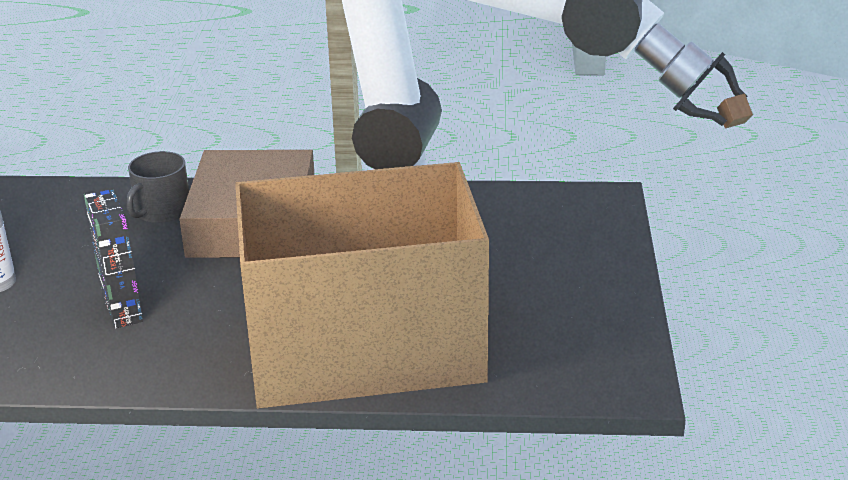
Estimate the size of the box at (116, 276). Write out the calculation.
Actual span: about 19.1 cm
Endpoints: (101, 190), (126, 325)
Span in pixels = sqrt((126 - 101)^2 + (325 - 190)^2) = 137 px
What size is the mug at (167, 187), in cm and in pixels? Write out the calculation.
Actual span: about 9.1 cm
Endpoints: (131, 187), (188, 187)
Span in pixels = 188 - 131 = 57 px
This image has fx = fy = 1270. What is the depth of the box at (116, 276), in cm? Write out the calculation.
Depth = focal length * actual span / span in pixels = 1270 * 19.1 / 137 = 177.1 cm
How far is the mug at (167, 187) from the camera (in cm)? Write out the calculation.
Depth = focal length * actual span / span in pixels = 1270 * 9.1 / 57 = 202.8 cm
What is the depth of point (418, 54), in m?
4.25
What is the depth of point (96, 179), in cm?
213.6
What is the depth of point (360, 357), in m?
1.61
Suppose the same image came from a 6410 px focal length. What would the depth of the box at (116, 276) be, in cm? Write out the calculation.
Depth = focal length * actual span / span in pixels = 6410 * 19.1 / 137 = 893.7 cm
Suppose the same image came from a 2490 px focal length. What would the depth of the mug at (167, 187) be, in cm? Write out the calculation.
Depth = focal length * actual span / span in pixels = 2490 * 9.1 / 57 = 397.5 cm
